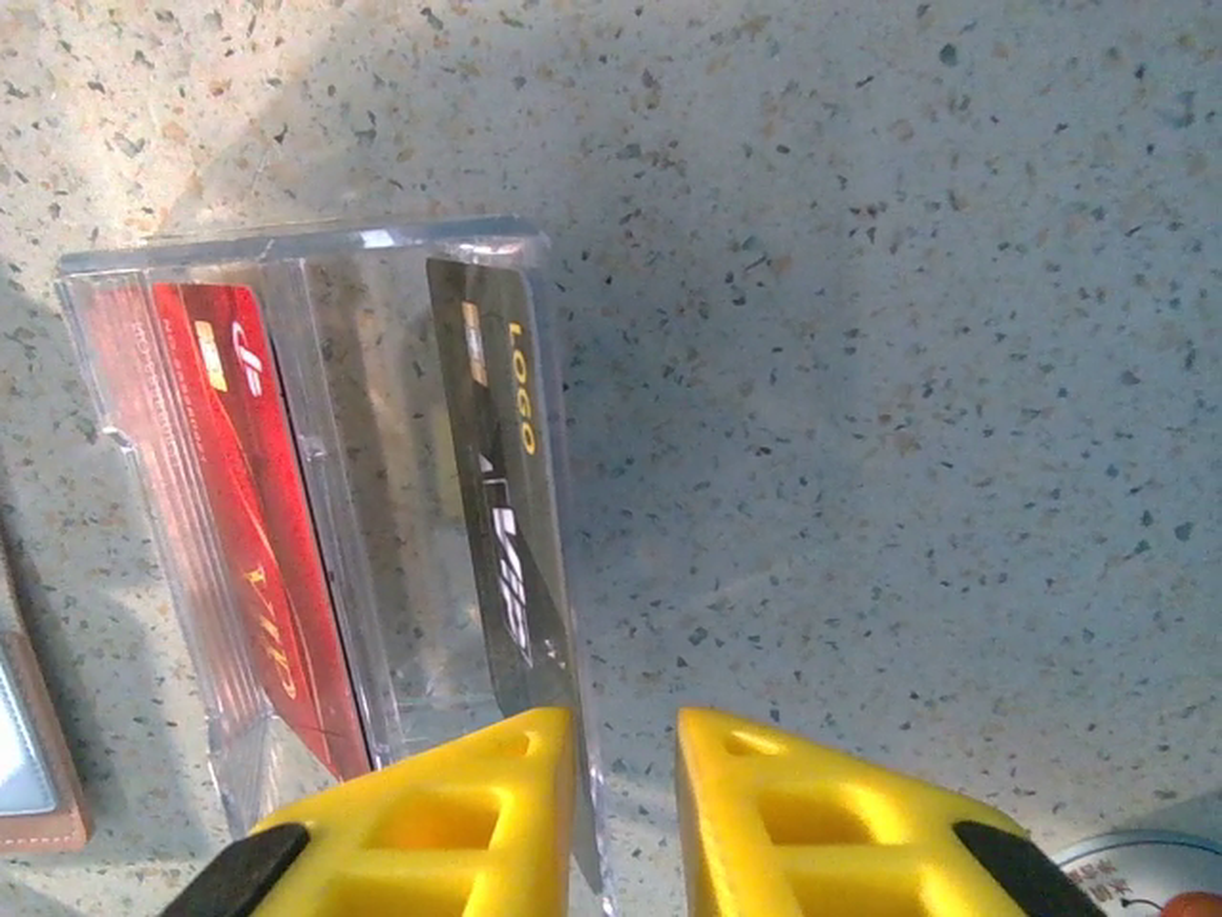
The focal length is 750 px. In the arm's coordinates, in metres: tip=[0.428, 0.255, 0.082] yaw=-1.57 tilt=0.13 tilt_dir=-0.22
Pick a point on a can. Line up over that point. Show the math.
Can: at (1138, 874)
Spot straight below the gripper: (612, 527)
Offset right in the image ~ 0.124 m
Offset up in the image ~ -0.086 m
Image right, in the arm's axes = (cos(yaw), sin(yaw)) = (cos(-1.57), sin(-1.57)) = (0.001, -1.000)
Image up, in the arm's axes = (-sin(yaw), cos(yaw)) = (1.000, 0.001)
Move = offset right * image right + offset up * image up = 0.124 * (0.001, -1.000) + (-0.086) * (1.000, 0.001) = (-0.086, -0.124) m
Goal = tip + move = (0.428, 0.255) + (-0.086, -0.124) = (0.342, 0.131) m
Distance to move = sqrt((-0.086)**2 + (-0.124)**2) = 0.151 m
Lined up before the move (within 0.02 m)? 0.151 >= 0.02, so no
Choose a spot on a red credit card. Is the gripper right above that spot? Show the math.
Red credit card: at (222, 363)
Spot straight below the gripper: (612, 527)
Offset right in the image ~ -0.058 m
Offset up in the image ~ 0.043 m
Image right, in the arm's axes = (cos(yaw), sin(yaw)) = (cos(-1.57), sin(-1.57)) = (0.001, -1.000)
Image up, in the arm's axes = (-sin(yaw), cos(yaw)) = (1.000, 0.001)
Move = offset right * image right + offset up * image up = -0.058 * (0.001, -1.000) + 0.043 * (1.000, 0.001) = (0.043, 0.058) m
Goal = tip + move = (0.428, 0.255) + (0.043, 0.058) = (0.471, 0.313) m
Distance to move = sqrt(0.043**2 + 0.058**2) = 0.072 m
Lined up (within 0.02 m)? 0.072 >= 0.02, so no
